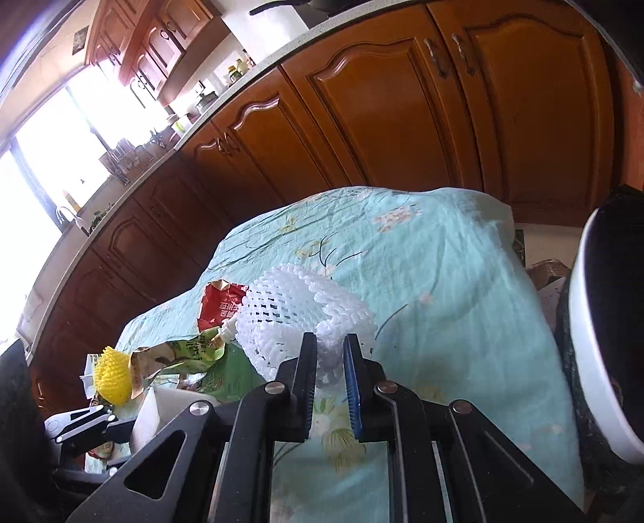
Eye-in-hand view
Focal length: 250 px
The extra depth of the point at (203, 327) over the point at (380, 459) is 118 millimeters.
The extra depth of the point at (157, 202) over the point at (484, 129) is 613 millimeters.
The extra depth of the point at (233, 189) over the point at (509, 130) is 754 millimeters.
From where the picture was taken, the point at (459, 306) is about 153 millimeters away.
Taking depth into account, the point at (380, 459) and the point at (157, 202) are 1438 millimeters apart.
